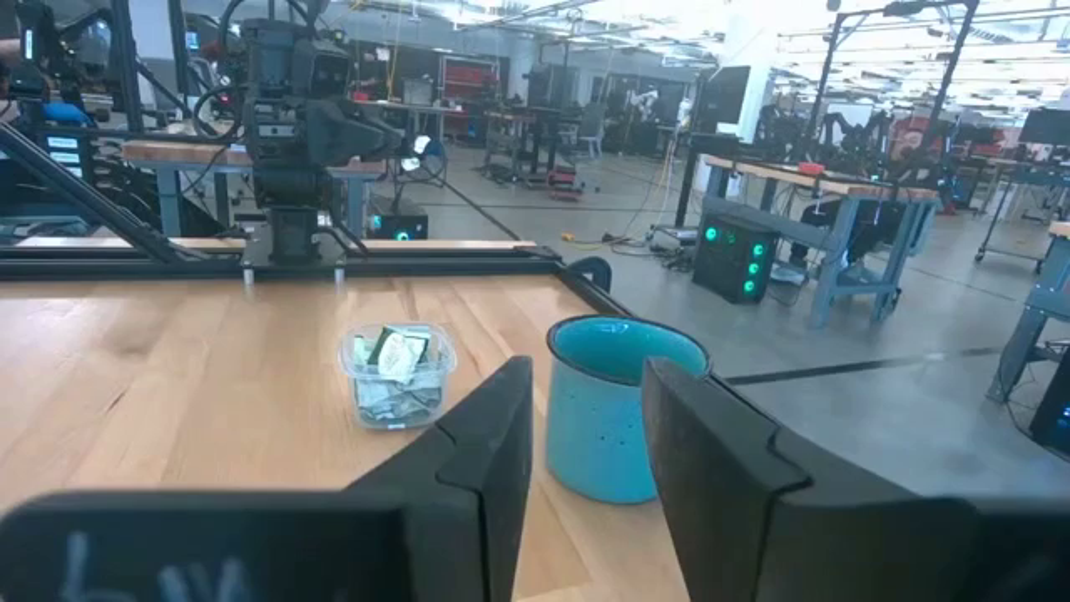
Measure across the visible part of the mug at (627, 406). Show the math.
True size ≈ 13.7 cm
Endpoints: (626, 504), (629, 318)
Size in pixels = √((629 - 626)² + (504 - 318)²) = 186 px
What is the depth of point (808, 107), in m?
3.834
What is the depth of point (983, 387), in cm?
265.6
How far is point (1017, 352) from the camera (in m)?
2.474
